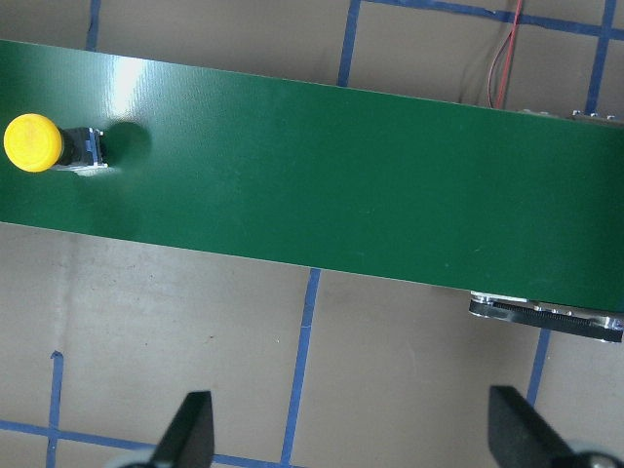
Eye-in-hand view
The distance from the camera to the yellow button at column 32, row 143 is 12.2 inches.
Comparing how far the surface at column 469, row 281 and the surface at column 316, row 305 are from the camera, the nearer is the surface at column 469, row 281.
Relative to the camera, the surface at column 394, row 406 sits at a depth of 18.3 inches.
